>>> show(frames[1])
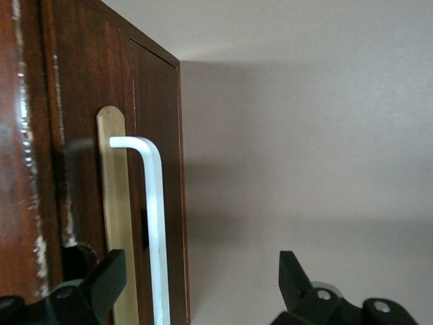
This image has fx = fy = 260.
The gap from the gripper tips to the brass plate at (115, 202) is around 8 cm.
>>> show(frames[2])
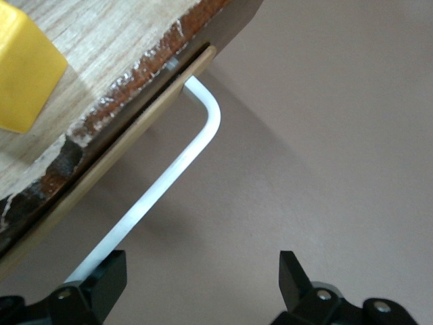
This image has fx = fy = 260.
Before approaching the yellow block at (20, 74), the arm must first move 9 cm to the left and 11 cm up.
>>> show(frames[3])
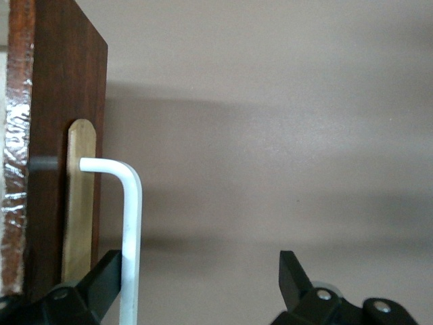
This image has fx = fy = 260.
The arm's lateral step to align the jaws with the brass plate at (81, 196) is 7 cm to the left.
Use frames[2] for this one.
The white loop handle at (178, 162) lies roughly 7 cm from the fingertips.
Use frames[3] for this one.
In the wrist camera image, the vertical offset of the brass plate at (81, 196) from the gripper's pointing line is 5 cm up.
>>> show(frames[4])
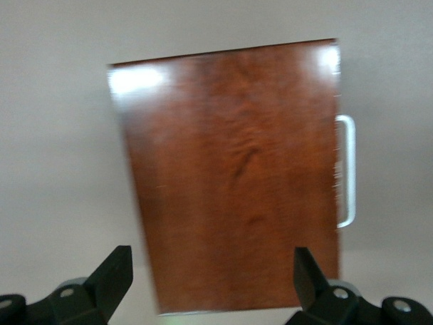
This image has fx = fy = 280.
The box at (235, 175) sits 18 cm from the gripper's fingertips.
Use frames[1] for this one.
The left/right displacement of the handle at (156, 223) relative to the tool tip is 3 cm to the left.
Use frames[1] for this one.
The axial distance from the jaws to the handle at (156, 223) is 2 cm.
